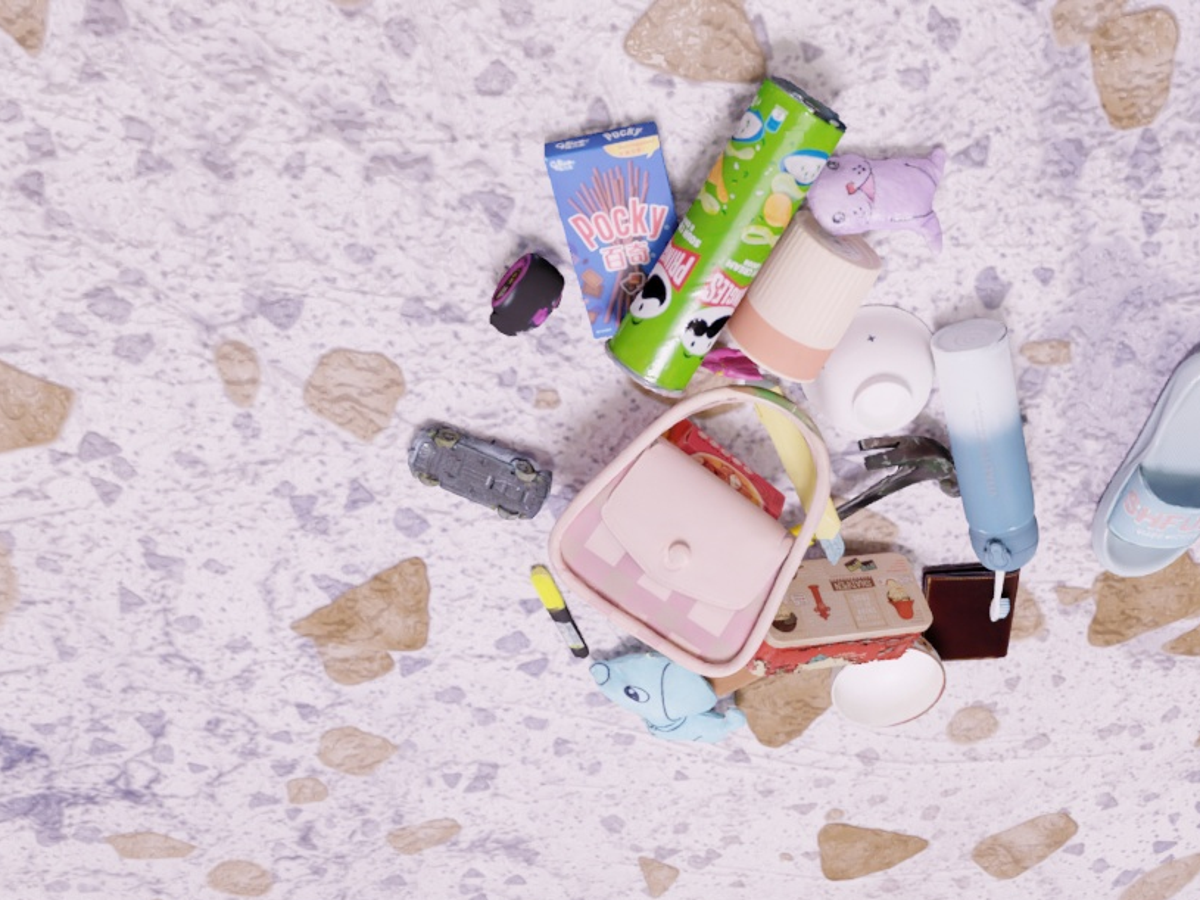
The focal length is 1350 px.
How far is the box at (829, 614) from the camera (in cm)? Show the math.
Opposite edges: (757, 648), (931, 623)
Real span across the view ≈ 16.1 cm
Span in the image = √((931 - 757)² + (648 - 623)²) = 176 px
Distance from the camera = focal length × real span / span in the image = 1350 × 16.1 / 176 = 123.5 cm
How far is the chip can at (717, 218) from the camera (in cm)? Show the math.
Opposite edges: (812, 97), (640, 385)
Real span across the view ≈ 24.6 cm
Span in the image = √((812 - 640)² + (385 - 97)²) = 335 px
Distance from the camera = focal length × real span / span in the image = 1350 × 24.6 / 335 = 99.1 cm
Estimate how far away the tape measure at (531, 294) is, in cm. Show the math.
Opposite edges: (553, 264), (496, 329)
Real span across the view ≈ 6.6 cm
Span in the image = √((553 - 496)² + (329 - 264)²) = 86 px
Distance from the camera = focal length × real span / span in the image = 1350 × 6.6 / 86 = 103.6 cm
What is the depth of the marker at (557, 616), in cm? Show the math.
Opposite edges: (534, 564), (583, 658)
Real span across the view ≈ 9.9 cm
Span in the image = √((583 - 534)² + (658 - 564)²) = 106 px
Distance from the camera = focal length × real span / span in the image = 1350 × 9.9 / 106 = 126.1 cm
